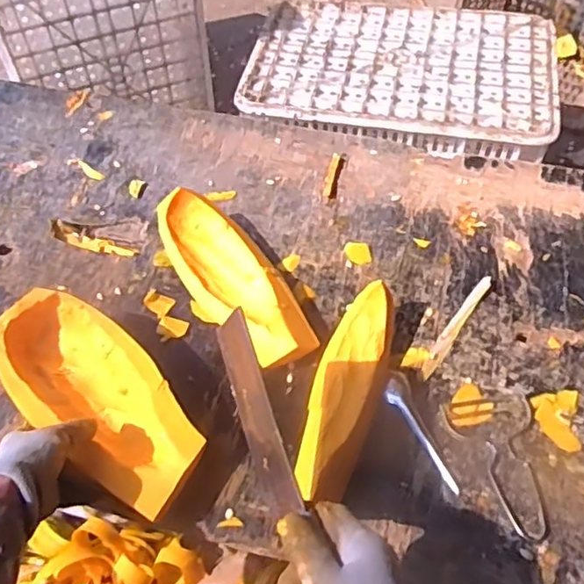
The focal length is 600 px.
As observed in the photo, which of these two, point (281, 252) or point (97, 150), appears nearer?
point (281, 252)

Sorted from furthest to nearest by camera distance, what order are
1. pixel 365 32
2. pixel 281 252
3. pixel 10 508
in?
pixel 365 32 > pixel 281 252 > pixel 10 508

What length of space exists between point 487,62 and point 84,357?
821mm

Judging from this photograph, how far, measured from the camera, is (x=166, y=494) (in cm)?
58.7

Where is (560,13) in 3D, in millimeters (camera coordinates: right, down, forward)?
(643, -667, 1468)

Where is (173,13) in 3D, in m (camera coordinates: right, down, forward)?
(-0.211, -0.495, 1.065)

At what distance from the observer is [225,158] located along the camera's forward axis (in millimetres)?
920

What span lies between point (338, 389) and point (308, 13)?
82.1 centimetres

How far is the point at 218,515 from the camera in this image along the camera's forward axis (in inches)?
24.27

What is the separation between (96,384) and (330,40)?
2.538 feet

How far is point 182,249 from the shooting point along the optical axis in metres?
0.774

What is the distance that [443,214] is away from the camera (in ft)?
2.738

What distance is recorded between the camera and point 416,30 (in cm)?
111.5

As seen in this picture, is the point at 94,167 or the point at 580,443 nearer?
the point at 580,443

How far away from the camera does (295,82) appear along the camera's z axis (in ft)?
3.424

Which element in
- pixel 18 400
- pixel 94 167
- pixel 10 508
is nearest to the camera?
pixel 10 508

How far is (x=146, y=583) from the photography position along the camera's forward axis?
2.299 feet

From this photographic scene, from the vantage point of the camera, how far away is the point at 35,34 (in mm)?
999

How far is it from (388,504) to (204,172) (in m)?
0.540

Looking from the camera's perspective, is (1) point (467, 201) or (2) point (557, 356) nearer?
(2) point (557, 356)

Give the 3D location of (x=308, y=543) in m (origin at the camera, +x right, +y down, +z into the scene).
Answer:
(0.011, 0.176, 0.424)

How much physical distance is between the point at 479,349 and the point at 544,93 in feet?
1.675

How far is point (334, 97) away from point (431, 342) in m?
0.495
